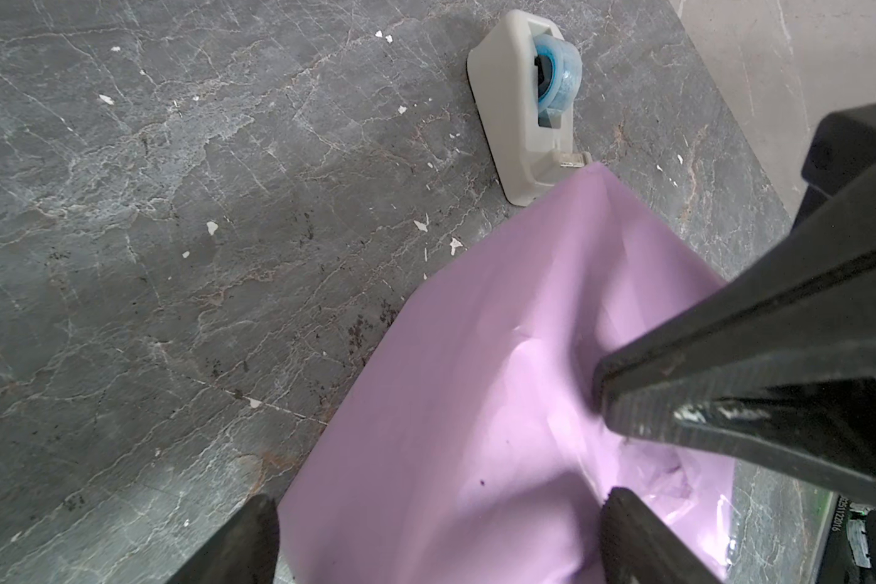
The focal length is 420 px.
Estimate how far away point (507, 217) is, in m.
0.291
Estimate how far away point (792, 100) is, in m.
0.540
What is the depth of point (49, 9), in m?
0.187
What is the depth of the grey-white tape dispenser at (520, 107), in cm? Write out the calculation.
Real size ≈ 6.7 cm
Opposite edges: (480, 119), (578, 90)
Size in the image = √((578 − 480)² + (119 − 90)²) = 102 px
Distance from the camera = focal length × real size ÷ size in the image = 420 × 6.7 ÷ 102 = 27.6 cm
